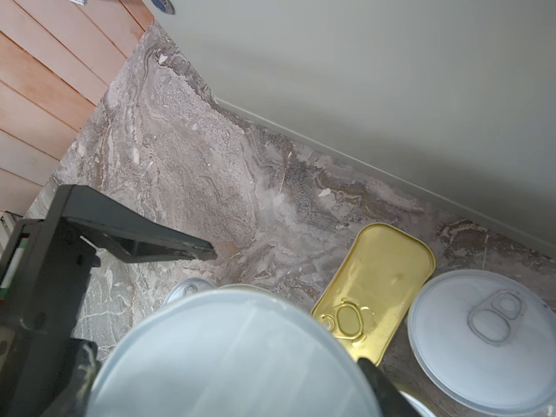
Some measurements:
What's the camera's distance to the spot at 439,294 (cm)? Roughly 22.3 cm
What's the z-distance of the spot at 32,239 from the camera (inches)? Roughly 5.2 in
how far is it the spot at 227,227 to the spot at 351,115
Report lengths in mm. Roughly 187 mm
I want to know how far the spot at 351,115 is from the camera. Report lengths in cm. Roughly 24.5 cm
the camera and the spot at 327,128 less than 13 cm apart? No
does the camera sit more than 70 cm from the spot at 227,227 No
